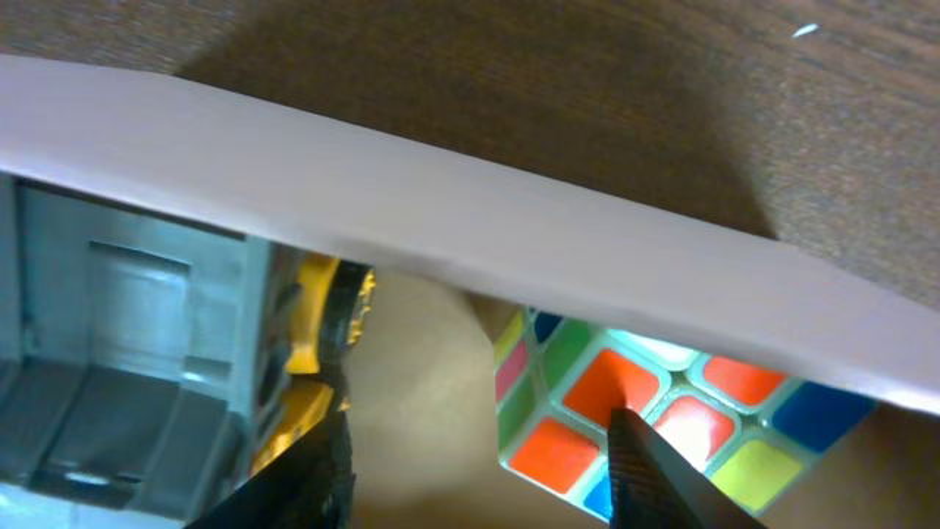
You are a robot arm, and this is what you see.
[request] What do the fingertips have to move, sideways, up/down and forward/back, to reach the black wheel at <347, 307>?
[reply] left 3.0 cm / up 1.1 cm / forward 3.3 cm
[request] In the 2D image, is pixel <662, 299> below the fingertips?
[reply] no
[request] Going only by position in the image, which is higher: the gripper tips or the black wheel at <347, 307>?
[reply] the black wheel at <347, 307>
